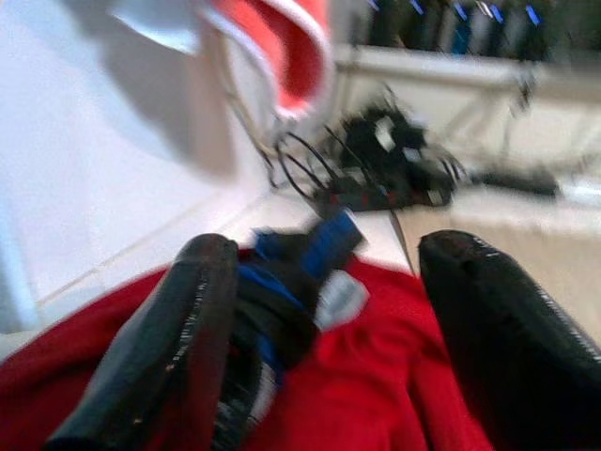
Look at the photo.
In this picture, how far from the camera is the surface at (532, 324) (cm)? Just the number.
6.1

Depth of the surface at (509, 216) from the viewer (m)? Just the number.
0.637

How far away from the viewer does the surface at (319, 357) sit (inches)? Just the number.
6.5

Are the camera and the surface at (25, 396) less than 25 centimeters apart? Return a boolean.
True

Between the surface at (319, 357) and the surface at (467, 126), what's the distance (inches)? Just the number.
30.8

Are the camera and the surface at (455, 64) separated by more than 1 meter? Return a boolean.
False

